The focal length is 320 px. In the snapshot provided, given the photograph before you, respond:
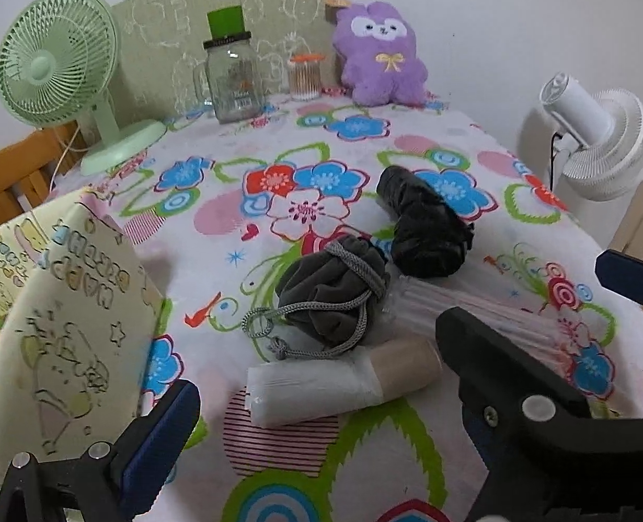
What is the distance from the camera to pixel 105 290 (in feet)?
0.448

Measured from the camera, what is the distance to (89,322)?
0.120m

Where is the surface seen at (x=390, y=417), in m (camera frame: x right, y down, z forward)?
(0.033, 0.074, 0.138)

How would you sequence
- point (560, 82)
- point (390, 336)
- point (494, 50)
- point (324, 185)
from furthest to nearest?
1. point (494, 50)
2. point (560, 82)
3. point (324, 185)
4. point (390, 336)

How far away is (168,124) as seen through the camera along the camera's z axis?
0.523 meters

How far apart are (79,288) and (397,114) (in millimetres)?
436

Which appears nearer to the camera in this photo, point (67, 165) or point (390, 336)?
point (390, 336)

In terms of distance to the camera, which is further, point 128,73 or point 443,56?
point 443,56

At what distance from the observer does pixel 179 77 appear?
505 mm

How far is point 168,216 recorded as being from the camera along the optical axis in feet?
0.926

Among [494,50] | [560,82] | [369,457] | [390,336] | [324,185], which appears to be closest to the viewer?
[369,457]

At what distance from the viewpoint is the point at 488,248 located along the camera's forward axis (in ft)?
0.703

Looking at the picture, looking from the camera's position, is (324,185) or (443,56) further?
(443,56)

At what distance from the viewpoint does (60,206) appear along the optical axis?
0.445ft

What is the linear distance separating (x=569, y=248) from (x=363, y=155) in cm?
22.1

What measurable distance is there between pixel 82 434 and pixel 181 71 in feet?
2.027

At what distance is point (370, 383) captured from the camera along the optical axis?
0.451 feet

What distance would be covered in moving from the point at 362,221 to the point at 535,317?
0.142 metres

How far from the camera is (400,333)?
0.543 ft

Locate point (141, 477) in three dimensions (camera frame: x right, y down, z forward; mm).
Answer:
(-48, 54, 60)

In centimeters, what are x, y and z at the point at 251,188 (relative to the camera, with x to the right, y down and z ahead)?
(-6.6, -6.9, 29.6)

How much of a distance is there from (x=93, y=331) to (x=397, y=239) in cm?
17.9

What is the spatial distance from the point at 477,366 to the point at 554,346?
120 millimetres
